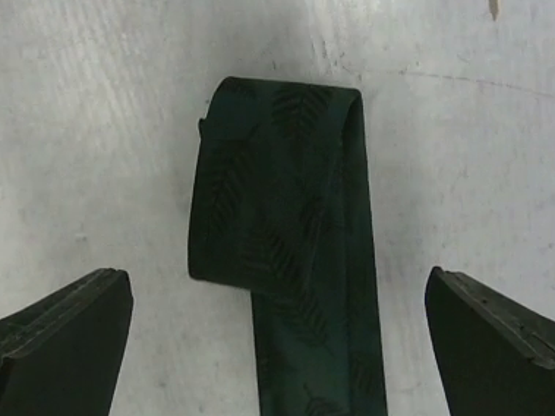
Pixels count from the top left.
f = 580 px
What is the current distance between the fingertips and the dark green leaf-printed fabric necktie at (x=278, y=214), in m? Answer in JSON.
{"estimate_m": 0.033}
